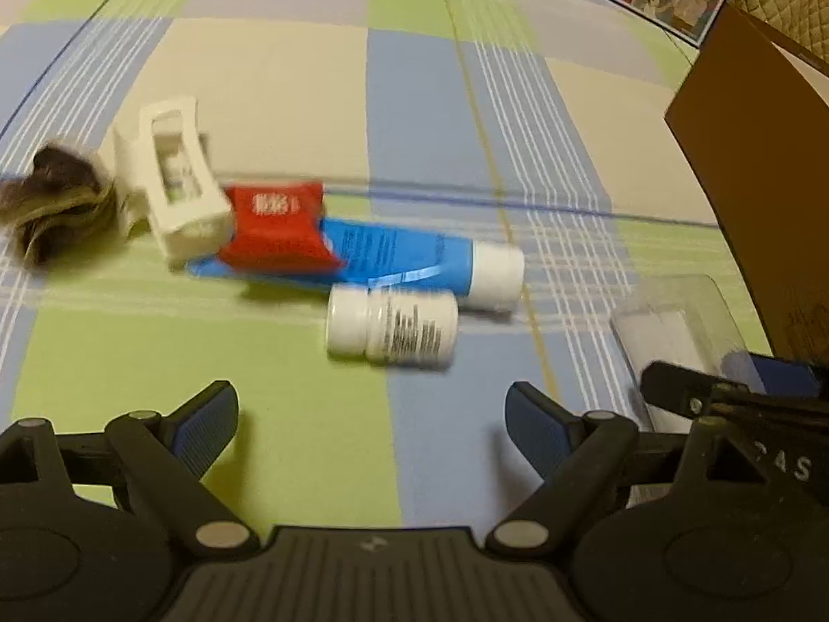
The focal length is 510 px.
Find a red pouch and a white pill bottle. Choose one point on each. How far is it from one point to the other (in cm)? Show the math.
Red pouch: pixel (278, 239), depth ≈ 18.8 cm
White pill bottle: pixel (381, 325), depth ≈ 18.2 cm
Gap across the image ≈ 4.9 cm
Depth gap = 18.8 - 18.2 = 0.6 cm
Distance = √(gap across the image² + depth gap²) = √(4.9² + 0.6²) = 4.9 cm
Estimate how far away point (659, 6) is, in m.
0.49
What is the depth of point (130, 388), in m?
0.17
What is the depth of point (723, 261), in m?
0.28
